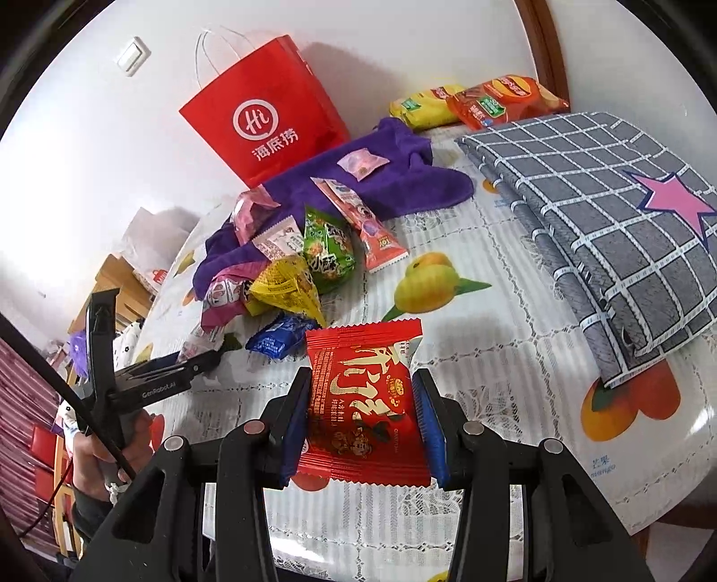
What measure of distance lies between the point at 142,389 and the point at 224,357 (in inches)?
4.33

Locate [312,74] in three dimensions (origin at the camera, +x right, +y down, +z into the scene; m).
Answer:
(-0.098, -0.437, 0.377)

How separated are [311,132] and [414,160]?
252mm

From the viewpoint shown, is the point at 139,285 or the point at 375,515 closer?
the point at 375,515

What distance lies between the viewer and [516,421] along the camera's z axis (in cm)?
13.2

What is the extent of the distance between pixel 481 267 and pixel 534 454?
164mm

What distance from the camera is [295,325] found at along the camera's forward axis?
22.3 centimetres

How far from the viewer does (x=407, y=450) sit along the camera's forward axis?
0.094 metres

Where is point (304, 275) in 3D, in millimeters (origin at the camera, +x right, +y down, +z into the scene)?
(-49, -24, 221)

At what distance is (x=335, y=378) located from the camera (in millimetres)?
113

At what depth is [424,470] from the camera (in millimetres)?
89

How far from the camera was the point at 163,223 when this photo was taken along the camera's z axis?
0.608 metres

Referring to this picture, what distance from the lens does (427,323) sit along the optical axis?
7.69 inches

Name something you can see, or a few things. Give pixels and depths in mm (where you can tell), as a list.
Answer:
- red paper bag [265, 120]: 384 mm
- folded grey checked cloth [604, 215]
- red snack packet [365, 403]: 105 mm

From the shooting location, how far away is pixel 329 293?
0.851 ft

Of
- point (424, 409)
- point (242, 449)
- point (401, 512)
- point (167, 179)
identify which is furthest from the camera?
point (167, 179)

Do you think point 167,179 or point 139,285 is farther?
point 139,285

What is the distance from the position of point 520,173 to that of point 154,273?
34.94 inches
